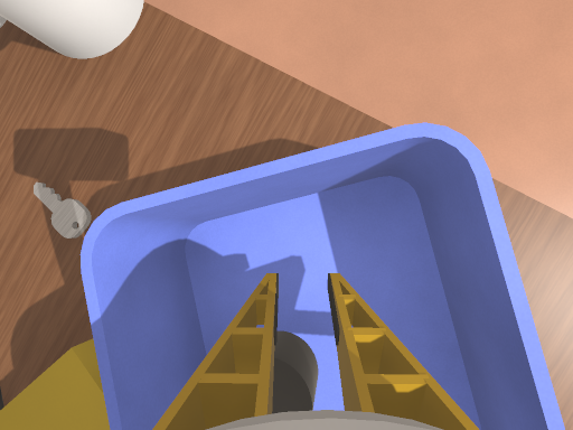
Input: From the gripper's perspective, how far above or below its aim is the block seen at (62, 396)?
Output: Down by 2.0 in
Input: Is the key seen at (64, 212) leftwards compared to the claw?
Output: Yes
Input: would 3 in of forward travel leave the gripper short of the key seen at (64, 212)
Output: No
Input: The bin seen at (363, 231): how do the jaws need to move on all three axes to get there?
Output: Right by 1.1 in; up by 0.3 in; forward by 1.1 in
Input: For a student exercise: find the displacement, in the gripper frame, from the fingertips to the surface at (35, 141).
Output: Left by 5.7 in; up by 1.4 in; forward by 3.0 in
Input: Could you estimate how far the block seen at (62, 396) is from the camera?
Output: 5.9 in
